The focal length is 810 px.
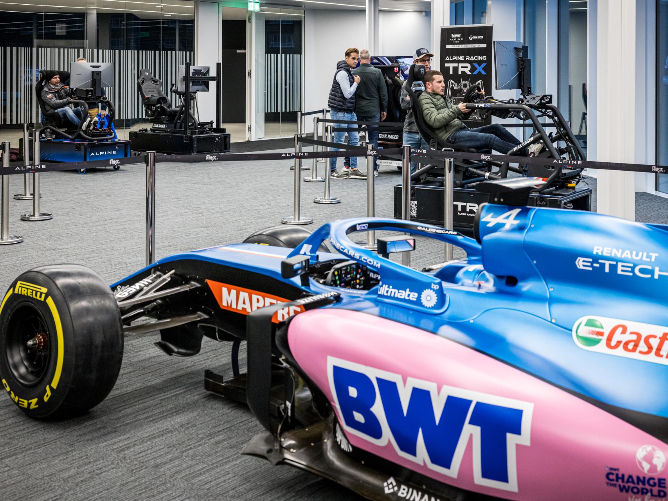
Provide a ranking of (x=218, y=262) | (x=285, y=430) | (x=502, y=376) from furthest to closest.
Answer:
(x=218, y=262) → (x=285, y=430) → (x=502, y=376)

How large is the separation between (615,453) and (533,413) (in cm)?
21

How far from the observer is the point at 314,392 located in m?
2.55

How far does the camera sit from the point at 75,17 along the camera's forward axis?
584 inches

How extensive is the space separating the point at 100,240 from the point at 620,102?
179 inches

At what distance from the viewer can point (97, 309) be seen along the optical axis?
9.75 ft

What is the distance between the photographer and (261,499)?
8.24 feet

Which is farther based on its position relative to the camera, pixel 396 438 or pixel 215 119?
pixel 215 119

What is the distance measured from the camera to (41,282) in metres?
3.03

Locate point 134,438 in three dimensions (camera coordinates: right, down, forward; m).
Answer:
(-0.73, 0.69, 2.96)

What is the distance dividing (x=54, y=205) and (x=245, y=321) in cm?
619

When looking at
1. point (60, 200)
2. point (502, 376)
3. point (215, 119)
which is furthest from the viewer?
point (215, 119)

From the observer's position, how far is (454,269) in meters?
2.79

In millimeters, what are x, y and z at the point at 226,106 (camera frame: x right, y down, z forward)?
(-2536, -3411, 19129)

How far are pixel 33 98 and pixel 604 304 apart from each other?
45.3 feet

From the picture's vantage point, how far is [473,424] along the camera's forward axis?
82.4 inches

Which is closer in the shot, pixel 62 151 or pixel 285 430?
pixel 285 430

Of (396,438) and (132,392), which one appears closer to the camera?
(396,438)

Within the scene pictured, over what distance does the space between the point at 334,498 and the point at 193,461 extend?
544mm

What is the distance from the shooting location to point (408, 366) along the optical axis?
7.30 feet

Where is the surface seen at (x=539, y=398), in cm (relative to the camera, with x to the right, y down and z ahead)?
(51, 37, 202)

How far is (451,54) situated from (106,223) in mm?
4928

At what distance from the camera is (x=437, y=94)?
7.78 metres
